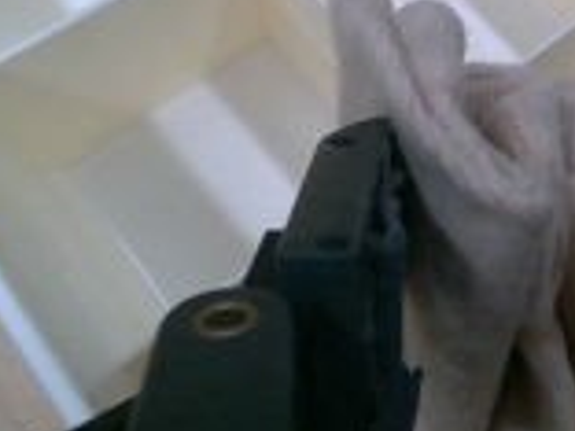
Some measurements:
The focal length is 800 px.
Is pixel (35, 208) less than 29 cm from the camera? yes
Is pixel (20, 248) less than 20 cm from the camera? yes
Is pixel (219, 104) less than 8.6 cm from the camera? no
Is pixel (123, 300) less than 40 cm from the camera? yes
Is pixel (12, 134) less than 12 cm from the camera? no
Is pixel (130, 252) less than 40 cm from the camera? yes
